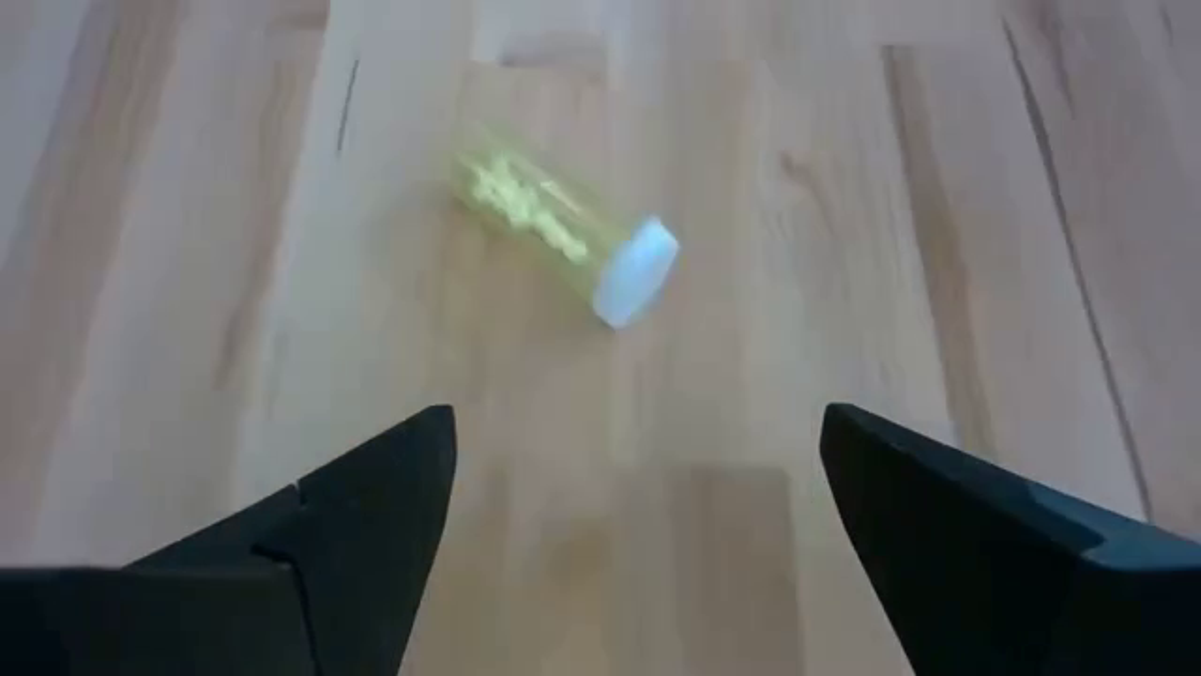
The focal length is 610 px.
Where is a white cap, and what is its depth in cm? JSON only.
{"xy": [635, 273], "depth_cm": 15.2}
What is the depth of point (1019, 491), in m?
0.071
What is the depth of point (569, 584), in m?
0.140
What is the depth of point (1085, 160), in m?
0.184
